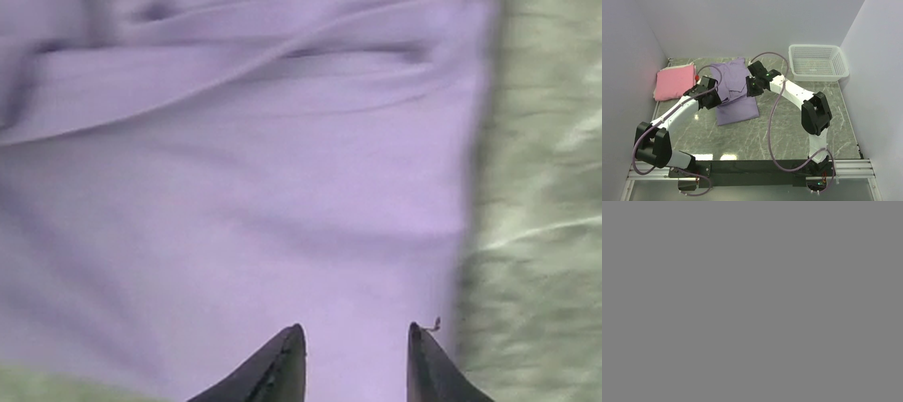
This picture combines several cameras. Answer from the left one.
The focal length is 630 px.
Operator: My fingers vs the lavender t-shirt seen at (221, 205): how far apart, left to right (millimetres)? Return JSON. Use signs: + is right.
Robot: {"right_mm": -55}
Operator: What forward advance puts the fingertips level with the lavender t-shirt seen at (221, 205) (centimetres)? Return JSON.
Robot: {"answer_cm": 9.2}
